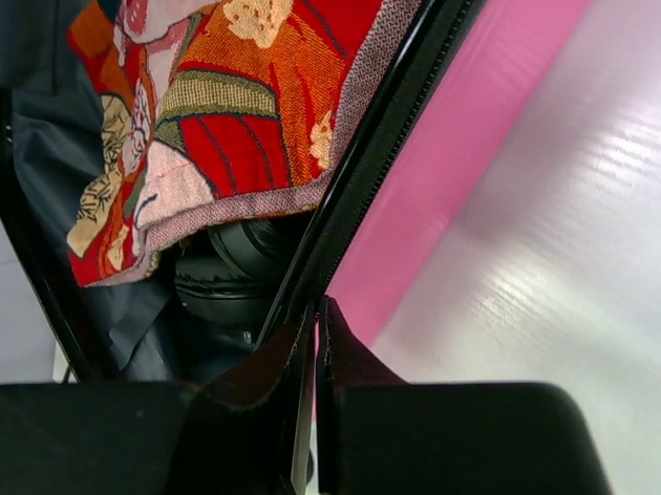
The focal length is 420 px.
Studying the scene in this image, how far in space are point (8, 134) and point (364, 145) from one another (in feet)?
1.413

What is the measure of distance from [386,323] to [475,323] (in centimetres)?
5.5

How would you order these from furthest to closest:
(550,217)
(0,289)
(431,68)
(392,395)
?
(0,289), (550,217), (431,68), (392,395)

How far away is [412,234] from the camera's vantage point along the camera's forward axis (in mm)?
221

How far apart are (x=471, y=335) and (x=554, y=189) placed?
8.4 centimetres

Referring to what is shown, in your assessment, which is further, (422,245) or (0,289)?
(0,289)

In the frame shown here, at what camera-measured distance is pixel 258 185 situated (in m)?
0.178

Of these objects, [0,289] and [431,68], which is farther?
[0,289]

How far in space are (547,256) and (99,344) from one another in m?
0.315

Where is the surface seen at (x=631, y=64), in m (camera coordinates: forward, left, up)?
(0.162, -0.119, 0.072)

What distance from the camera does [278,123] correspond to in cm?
17.2

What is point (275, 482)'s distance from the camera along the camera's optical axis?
6.2 centimetres

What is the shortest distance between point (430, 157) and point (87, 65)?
13.28 inches

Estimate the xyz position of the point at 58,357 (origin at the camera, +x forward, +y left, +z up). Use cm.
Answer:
(72.5, 48.0, -19.3)

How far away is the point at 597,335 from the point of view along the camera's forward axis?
7.07 inches

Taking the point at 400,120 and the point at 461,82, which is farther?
the point at 461,82

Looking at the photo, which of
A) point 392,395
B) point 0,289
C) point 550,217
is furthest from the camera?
point 0,289

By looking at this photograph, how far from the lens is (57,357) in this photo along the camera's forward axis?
28.63 inches

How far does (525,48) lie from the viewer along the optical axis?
178 mm

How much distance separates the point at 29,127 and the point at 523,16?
42.7 centimetres

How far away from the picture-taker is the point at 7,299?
2.068ft

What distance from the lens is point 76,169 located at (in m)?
0.380

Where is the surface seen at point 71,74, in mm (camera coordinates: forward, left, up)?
(383, 240, 160)
